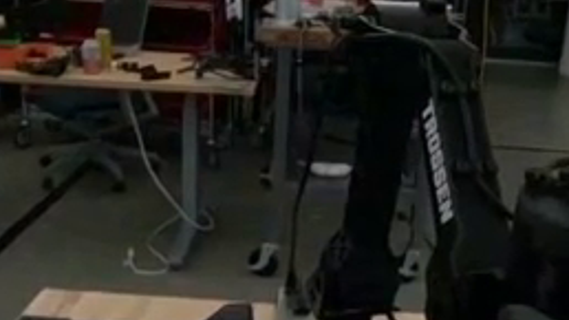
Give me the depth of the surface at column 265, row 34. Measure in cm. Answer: 275.3 cm
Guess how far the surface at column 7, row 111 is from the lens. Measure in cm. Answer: 520.4 cm
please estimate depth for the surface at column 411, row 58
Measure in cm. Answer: 59.5 cm
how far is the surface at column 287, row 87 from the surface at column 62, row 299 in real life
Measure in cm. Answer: 208.8 cm
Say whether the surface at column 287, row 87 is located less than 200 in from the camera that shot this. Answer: yes
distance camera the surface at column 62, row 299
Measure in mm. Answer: 931 mm
